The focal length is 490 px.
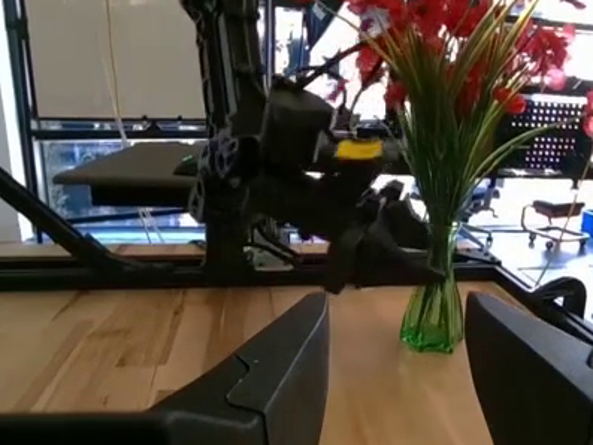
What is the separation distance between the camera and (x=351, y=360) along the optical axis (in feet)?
1.48

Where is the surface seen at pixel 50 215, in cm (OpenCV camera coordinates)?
(-27.9, -0.7, 59.3)

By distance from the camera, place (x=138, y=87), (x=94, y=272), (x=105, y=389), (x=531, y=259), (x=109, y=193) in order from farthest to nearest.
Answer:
(x=531, y=259)
(x=138, y=87)
(x=109, y=193)
(x=94, y=272)
(x=105, y=389)

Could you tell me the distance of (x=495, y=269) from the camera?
2.133 ft

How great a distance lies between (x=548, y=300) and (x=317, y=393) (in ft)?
1.77

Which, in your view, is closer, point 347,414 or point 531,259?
point 347,414

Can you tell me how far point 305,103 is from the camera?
0.44 metres

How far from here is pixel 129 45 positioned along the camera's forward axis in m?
2.65

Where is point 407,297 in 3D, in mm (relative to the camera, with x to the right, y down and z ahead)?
(139, 94, 593)

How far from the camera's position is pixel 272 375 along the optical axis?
6.8 centimetres

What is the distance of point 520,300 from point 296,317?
1.865ft

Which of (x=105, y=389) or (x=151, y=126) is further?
(x=151, y=126)

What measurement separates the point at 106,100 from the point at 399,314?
2.55 m

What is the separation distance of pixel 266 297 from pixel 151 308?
0.421 feet

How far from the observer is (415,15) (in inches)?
15.01

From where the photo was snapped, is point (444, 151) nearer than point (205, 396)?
No

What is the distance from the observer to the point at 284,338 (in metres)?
0.08

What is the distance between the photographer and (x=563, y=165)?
2.20 meters

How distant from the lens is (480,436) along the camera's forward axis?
0.34 meters

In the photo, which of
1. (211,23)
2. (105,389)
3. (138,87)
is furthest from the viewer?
(138,87)

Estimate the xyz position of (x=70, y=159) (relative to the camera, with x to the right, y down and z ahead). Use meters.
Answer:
(-1.230, -0.349, 2.847)

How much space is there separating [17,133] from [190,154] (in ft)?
7.35

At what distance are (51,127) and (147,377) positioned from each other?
2679mm
